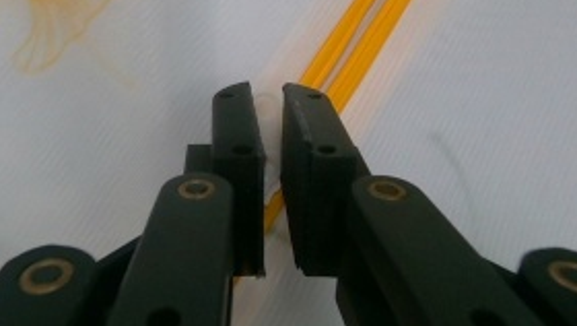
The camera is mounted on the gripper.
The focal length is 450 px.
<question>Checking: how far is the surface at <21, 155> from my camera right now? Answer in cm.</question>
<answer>I'd estimate 10.5 centimetres.</answer>
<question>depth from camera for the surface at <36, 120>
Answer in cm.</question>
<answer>The surface at <36, 120> sits about 10.7 centimetres away.</answer>
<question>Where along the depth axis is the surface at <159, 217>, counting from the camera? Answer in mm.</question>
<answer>It's 66 millimetres away.</answer>
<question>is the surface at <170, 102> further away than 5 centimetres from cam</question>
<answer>Yes</answer>
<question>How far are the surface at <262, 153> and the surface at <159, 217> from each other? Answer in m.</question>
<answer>It's about 0.022 metres.</answer>
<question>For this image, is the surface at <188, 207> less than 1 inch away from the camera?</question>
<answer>No</answer>
